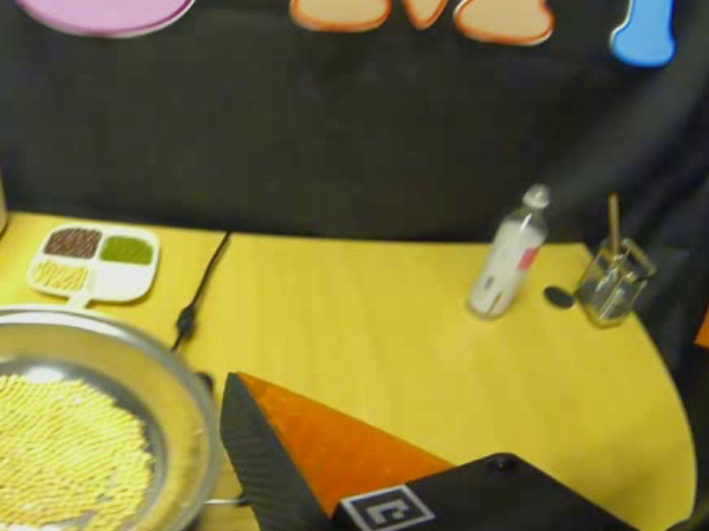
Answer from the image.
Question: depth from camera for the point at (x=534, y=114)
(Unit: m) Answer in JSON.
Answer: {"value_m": 0.674}

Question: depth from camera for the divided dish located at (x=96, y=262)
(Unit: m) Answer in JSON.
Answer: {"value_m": 0.575}

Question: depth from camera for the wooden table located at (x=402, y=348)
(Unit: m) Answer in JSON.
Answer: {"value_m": 0.606}

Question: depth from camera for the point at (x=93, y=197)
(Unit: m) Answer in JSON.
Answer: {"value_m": 0.635}

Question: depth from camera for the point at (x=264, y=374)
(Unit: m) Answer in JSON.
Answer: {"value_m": 0.527}

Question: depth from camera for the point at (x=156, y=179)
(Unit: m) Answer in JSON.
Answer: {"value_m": 0.632}

